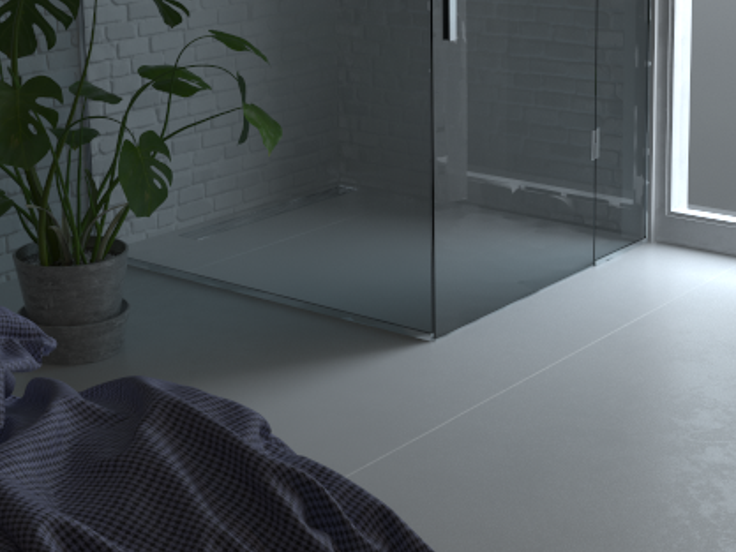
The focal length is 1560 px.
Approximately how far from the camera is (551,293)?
468cm

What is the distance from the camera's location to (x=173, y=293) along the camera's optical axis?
476 centimetres

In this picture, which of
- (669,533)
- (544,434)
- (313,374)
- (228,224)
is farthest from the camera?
(228,224)

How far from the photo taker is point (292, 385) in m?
4.03

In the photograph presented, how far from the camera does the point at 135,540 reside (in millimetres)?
2019

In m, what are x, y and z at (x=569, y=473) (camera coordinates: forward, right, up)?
(3.49, 0.44, -0.43)

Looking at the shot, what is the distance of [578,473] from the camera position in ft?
11.5

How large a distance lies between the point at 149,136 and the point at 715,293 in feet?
5.87

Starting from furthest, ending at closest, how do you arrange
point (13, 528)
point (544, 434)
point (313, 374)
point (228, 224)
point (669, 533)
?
point (228, 224), point (313, 374), point (544, 434), point (669, 533), point (13, 528)

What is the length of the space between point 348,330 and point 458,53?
84 centimetres

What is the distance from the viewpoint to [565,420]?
3.77 meters

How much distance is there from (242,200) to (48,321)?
76cm

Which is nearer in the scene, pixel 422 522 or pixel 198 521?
pixel 198 521

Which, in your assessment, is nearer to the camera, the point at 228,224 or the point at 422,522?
the point at 422,522

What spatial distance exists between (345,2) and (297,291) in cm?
89

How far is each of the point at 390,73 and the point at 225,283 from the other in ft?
3.18

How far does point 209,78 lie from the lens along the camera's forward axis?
4.62 meters

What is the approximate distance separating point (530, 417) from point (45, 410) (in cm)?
178

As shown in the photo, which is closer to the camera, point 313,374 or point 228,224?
point 313,374

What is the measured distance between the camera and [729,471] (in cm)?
348

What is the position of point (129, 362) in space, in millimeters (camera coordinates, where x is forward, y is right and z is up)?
(4209, -631, -225)

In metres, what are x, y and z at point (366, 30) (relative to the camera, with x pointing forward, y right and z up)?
(4.19, -0.01, 0.66)

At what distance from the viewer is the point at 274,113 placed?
4.49 m
